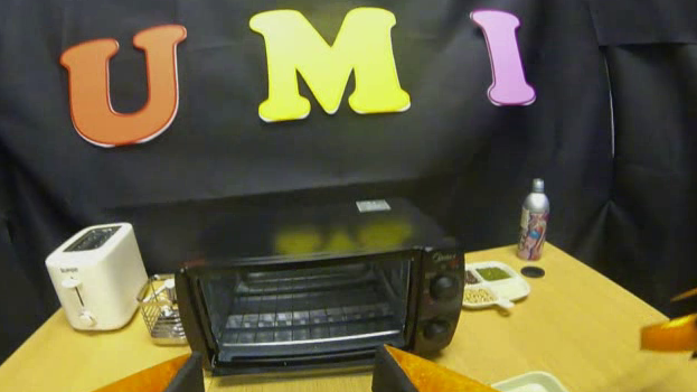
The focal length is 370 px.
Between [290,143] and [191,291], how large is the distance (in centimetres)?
44.2

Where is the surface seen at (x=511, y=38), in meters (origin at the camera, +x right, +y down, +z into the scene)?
(0.434, -0.450, 0.767)

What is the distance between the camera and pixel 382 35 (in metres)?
0.732

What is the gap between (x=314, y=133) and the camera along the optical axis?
0.724 meters

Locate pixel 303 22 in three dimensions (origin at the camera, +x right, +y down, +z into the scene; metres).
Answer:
(-0.082, -0.427, 0.690)

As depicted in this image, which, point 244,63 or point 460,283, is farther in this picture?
point 244,63

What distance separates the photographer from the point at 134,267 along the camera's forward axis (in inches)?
21.92

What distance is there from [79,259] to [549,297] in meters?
0.769

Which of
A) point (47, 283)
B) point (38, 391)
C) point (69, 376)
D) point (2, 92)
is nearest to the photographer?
point (38, 391)

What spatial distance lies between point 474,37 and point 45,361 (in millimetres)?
1141

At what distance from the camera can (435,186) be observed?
2.593 ft

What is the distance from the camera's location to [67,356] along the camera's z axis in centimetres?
36.4

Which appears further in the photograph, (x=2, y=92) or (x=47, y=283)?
(x=47, y=283)

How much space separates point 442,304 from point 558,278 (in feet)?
1.208

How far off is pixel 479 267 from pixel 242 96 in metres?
0.606

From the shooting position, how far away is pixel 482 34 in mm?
764

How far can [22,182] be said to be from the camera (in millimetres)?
574

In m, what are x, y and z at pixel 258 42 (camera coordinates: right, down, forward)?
(-0.177, -0.373, 0.677)

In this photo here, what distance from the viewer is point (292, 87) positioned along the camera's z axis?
706 millimetres

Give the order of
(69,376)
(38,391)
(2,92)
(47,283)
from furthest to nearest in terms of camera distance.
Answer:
(47,283) → (2,92) → (69,376) → (38,391)

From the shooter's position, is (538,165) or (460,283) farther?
(538,165)

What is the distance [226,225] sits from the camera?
486 millimetres

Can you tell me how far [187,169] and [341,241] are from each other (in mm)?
441
